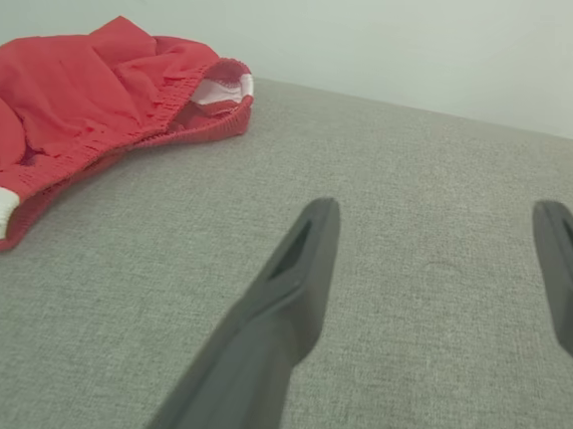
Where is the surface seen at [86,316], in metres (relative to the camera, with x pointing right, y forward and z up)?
(-0.084, 0.237, -0.044)

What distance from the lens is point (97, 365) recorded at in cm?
21.8

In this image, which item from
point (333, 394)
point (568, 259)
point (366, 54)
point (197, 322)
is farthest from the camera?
point (366, 54)

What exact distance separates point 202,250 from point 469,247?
0.474ft

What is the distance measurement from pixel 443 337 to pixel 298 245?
0.150m

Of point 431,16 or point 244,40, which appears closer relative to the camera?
point 431,16

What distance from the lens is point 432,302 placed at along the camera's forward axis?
0.233m

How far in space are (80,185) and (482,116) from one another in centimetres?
49.7

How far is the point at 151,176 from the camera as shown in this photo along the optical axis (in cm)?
31.6

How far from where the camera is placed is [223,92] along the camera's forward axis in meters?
0.368

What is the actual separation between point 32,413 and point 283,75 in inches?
20.48

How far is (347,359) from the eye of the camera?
0.693ft

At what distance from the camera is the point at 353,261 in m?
0.255

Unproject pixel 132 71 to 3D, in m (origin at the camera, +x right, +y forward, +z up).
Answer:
(-0.104, 0.369, 0.101)

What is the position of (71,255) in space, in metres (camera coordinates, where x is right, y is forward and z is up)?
(-0.100, 0.265, -0.019)

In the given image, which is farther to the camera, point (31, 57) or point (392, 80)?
point (392, 80)

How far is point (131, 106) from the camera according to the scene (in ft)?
1.117

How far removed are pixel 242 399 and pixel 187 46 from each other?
357mm

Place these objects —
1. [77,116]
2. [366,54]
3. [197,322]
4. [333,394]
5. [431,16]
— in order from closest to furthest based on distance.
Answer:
[333,394], [197,322], [77,116], [431,16], [366,54]

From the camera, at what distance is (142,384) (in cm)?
21.0

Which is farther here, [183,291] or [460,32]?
[460,32]

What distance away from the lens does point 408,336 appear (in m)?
0.218

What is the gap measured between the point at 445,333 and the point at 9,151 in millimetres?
250
